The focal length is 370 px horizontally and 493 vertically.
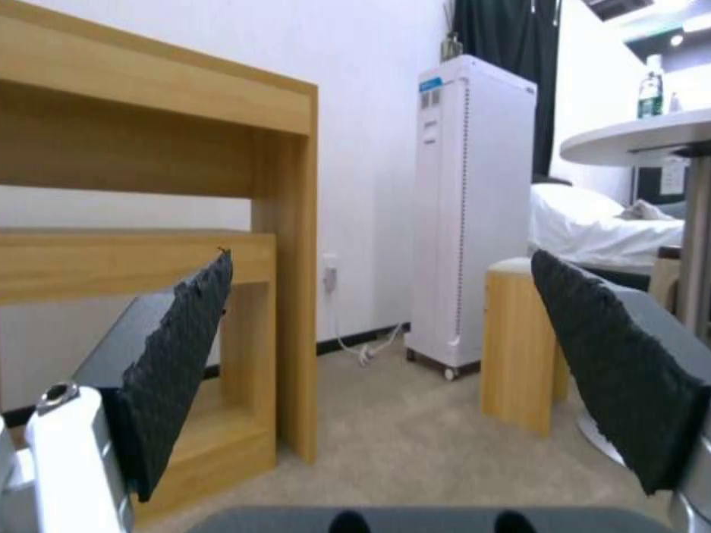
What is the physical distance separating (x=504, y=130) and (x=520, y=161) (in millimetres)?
130

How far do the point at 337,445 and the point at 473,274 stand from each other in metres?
0.670

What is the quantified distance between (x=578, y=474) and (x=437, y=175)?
81.1cm

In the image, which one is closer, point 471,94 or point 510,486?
point 510,486

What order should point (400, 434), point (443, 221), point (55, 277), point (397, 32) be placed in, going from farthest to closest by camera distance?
point (397, 32) → point (443, 221) → point (400, 434) → point (55, 277)

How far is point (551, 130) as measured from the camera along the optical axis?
2796 mm

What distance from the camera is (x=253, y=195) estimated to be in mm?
1098

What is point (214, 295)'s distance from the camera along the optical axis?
110 millimetres

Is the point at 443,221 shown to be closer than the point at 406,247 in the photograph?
Yes

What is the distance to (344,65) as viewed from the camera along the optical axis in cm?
166.2

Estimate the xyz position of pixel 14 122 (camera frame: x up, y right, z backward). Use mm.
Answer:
(241, -759, -812)

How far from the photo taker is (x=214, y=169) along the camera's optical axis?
3.516 ft

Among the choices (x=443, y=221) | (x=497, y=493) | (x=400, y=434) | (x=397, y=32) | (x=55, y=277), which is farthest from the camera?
(x=397, y=32)

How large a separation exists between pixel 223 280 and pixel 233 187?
3.479ft

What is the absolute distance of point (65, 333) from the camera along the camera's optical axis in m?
1.135

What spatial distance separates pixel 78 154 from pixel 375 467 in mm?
935

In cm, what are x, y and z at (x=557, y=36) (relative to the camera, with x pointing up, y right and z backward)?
(130.5, 152.7, -275.9)

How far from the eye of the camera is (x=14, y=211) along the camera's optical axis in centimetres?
105.0

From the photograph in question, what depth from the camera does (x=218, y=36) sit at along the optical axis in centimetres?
132.6

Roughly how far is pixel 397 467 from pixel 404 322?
1073 mm

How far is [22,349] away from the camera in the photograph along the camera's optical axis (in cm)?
108.2

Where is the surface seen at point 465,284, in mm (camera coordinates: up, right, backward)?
(-49, 395, -1322)

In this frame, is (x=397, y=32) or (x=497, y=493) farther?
(x=397, y=32)
